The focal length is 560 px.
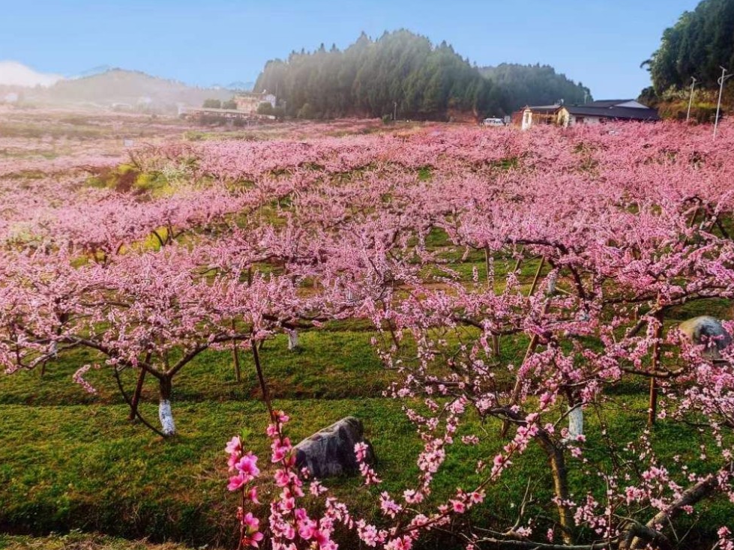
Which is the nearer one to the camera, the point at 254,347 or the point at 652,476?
the point at 652,476

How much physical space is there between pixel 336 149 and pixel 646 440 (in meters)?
35.3

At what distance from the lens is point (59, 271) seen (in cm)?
1549

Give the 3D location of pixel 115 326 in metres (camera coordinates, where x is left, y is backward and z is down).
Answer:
(5.82, -13.12, 1.18)

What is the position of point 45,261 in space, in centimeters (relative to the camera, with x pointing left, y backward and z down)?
(957, -1689, -42)

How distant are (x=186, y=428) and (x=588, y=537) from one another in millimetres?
8441

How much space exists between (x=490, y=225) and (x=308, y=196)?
12.7 metres

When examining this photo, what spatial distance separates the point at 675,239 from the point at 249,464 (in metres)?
13.1

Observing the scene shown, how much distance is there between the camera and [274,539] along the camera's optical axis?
4182 mm

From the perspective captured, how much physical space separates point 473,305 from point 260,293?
5.05 meters

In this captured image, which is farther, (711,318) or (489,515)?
(711,318)

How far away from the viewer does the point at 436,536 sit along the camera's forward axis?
9502 millimetres

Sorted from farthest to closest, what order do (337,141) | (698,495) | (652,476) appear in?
(337,141) > (652,476) > (698,495)

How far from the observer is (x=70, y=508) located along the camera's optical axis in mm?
10216

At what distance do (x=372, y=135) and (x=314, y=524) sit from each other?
193ft

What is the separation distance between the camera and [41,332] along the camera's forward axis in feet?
44.6

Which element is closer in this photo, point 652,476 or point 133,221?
point 652,476

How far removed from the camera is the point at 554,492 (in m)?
9.96

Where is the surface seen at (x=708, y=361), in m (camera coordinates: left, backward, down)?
(-5.25, -8.56, 1.33)

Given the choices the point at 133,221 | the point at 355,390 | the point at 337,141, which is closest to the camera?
the point at 355,390

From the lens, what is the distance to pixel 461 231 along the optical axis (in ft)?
45.8

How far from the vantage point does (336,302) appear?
13.0m

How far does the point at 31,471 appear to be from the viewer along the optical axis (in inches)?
441
